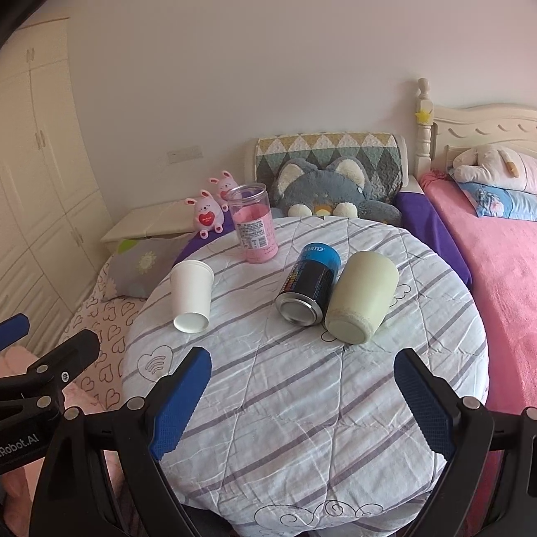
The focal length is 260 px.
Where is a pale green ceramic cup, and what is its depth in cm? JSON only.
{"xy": [364, 298], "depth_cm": 28.9}
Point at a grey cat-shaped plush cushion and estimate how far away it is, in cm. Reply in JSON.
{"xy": [326, 186], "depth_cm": 96.2}
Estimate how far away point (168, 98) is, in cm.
104.6
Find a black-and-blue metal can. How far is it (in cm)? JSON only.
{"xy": [310, 285], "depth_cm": 32.3}
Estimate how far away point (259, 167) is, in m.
1.098
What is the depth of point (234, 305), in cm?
38.5
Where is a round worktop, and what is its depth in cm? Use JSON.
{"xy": [306, 413], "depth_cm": 25.0}
